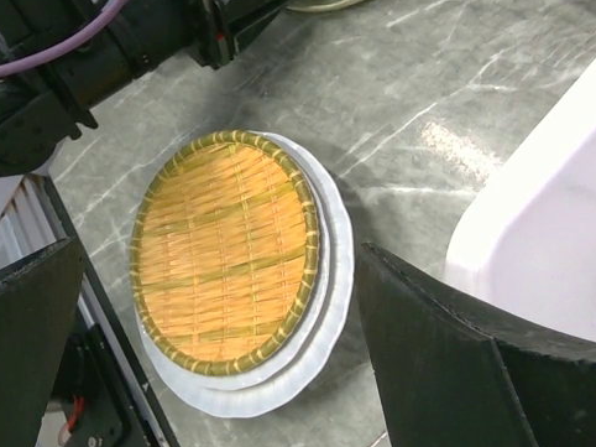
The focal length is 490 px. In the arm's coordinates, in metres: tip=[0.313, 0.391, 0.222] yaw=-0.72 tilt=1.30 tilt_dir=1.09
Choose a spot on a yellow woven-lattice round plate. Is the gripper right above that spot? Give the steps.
Yellow woven-lattice round plate: at (226, 227)
Going straight down, the gripper lands at: (445, 306)
Error right in the image ≈ -0.139 m
Error up in the image ≈ 0.064 m
Image right, in the arm's axes = (cos(yaw), sin(yaw)) = (cos(-0.72), sin(-0.72)) = (0.752, -0.659)
Image up, in the arm's axes = (-sin(yaw), cos(yaw)) = (0.659, 0.752)
Move = error right × image right + error up × image up = -0.139 × (0.752, -0.659) + 0.064 × (0.659, 0.752) = (-0.062, 0.140) m
Goal = tip + move = (0.313, 0.391) + (-0.062, 0.140) = (0.251, 0.531) m
Distance to move = √((-0.062)² + 0.140²) = 0.153 m
Lined up (within 0.02 m)? 0.153 ≥ 0.02, so no
